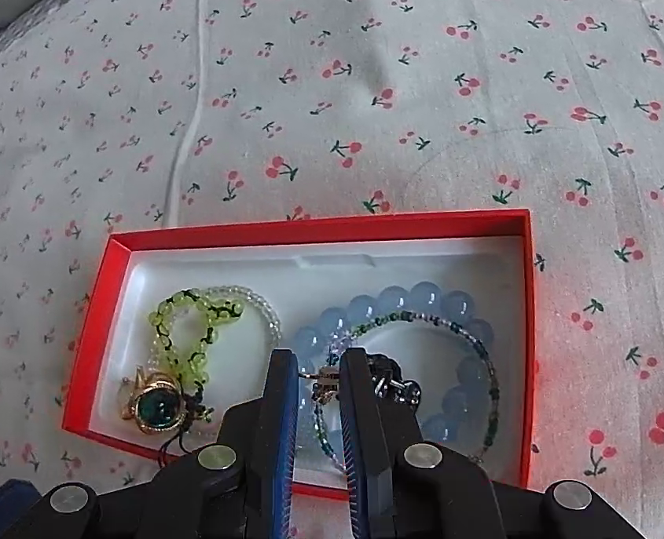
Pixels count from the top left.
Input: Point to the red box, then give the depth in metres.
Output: (x=528, y=316), 0.13 m
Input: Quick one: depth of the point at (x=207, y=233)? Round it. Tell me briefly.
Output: It's 0.19 m away.
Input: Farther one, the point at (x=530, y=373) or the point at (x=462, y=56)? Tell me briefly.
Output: Probably the point at (x=462, y=56).
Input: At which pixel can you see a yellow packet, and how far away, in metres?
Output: There isn't a yellow packet in this view.
